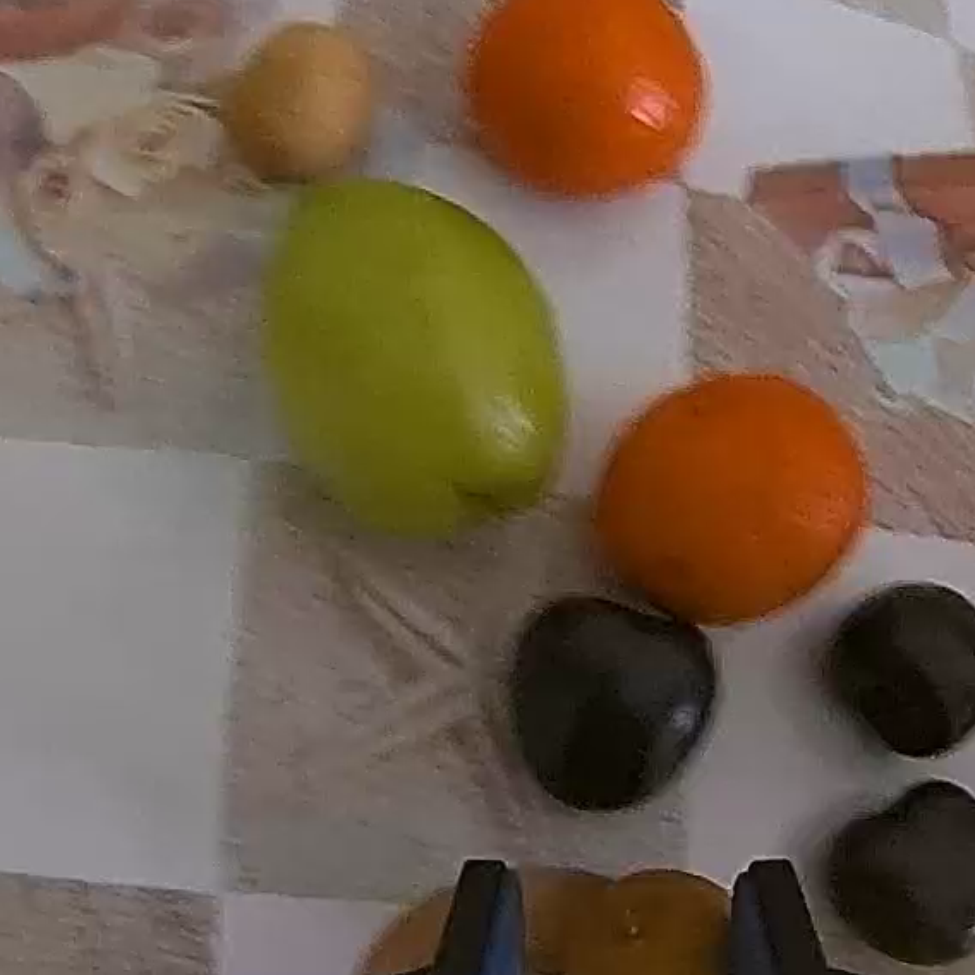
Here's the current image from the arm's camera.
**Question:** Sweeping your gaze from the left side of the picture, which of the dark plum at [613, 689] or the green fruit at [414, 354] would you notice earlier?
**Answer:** the green fruit

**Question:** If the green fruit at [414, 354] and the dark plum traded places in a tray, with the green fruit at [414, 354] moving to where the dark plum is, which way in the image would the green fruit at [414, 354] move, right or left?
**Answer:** right

